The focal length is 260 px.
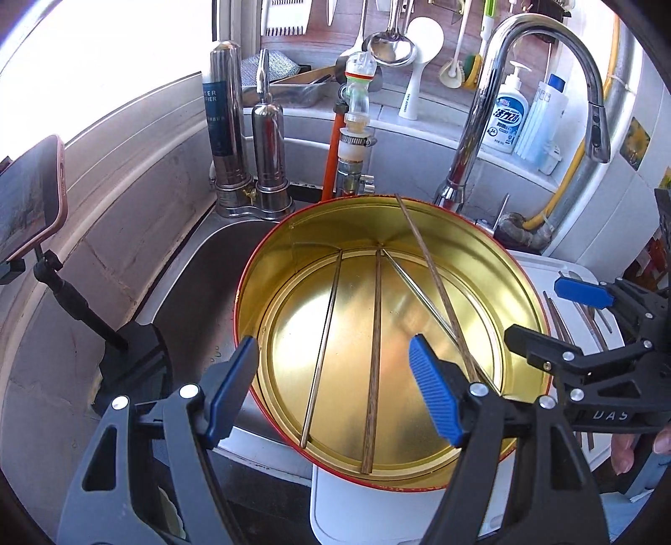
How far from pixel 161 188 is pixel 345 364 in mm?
354

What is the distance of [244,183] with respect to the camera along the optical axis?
0.385 metres

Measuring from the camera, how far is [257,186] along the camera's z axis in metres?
0.382

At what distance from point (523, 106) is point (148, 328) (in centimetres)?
69.2

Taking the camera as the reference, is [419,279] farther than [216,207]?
No

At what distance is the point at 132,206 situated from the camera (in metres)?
0.261

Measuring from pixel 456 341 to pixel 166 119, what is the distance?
0.502 metres

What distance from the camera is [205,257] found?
1.186 ft

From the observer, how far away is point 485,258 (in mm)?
254

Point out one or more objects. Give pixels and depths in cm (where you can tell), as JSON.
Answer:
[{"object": "chrome faucet", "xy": [479, 107], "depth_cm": 21.4}, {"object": "steel sink", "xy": [197, 293], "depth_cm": 33.2}, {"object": "ladle", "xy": [389, 46]}, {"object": "water filter", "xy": [223, 126]}]

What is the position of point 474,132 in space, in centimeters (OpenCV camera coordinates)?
(17.0, -17.1, 24.0)

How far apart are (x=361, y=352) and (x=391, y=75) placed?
50.4 cm

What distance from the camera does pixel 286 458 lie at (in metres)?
0.208

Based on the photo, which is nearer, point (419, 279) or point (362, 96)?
point (362, 96)

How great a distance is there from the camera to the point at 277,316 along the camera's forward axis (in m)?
0.255

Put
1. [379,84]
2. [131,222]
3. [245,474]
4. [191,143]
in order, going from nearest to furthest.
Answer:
[245,474], [131,222], [191,143], [379,84]

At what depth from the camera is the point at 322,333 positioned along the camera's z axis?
0.246 m

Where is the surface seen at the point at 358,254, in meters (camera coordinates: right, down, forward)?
(0.032, -0.025, 0.316)
